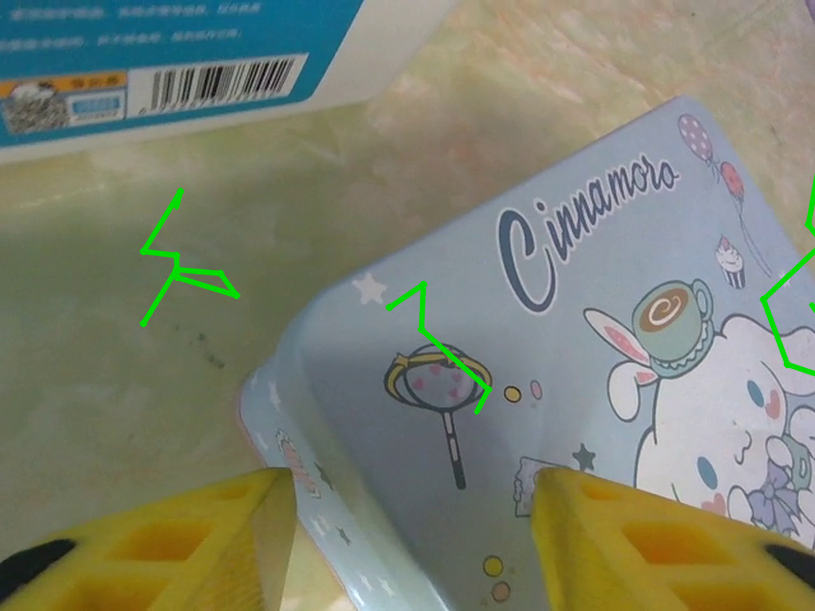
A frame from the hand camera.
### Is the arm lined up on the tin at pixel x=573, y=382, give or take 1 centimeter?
No.

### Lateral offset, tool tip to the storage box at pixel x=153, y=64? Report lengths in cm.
The horizontal offset in the image from the tool tip to the storage box at pixel x=153, y=64 is 6.1 centimeters to the left.

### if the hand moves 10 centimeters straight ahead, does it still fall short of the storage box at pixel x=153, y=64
No.

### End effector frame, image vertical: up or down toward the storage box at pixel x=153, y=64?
To face the storage box at pixel x=153, y=64 head-on, the arm should shift in its camera frame up.

